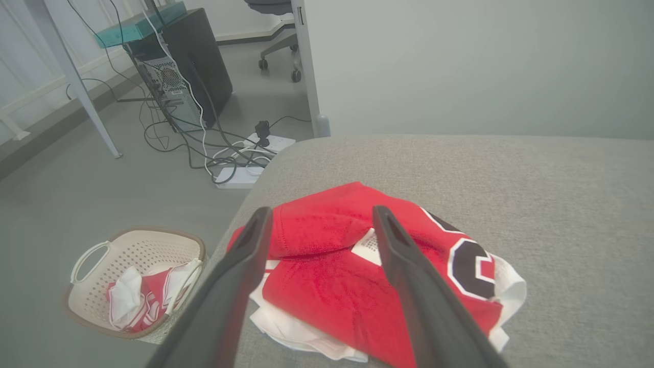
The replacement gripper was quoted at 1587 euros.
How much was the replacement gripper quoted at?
1587 euros

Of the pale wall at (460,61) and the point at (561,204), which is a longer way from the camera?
Of the pair the pale wall at (460,61) and the point at (561,204), the one farther out is the pale wall.

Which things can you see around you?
I can see a crumpled red garment, a basket with cloth in it, a black computer tower, tangled cables and part of an office chair.

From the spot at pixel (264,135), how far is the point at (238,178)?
The distance separating the spot at pixel (264,135) and the point at (238,178) is roughly 215 millimetres.

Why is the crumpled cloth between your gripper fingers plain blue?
It isn't plain blue; it is mostly red, with some white and black parts.

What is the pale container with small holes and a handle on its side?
It is a perforated plastic basket, like a laundry basket.

